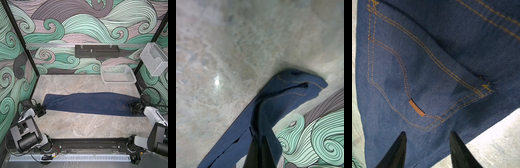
Looking at the image, does the back pocket seen at (405, 79) sit to the right of the end effector? Answer yes or no.
=> no
If we only count the gripper's forward direction, how far is the back pocket seen at (405, 79) from the fingertips?
=> 64 millimeters.
What is the up/down distance the TCP must travel in the tool frame to align with the back pocket seen at (405, 79)?
=> About 30 millimeters up.
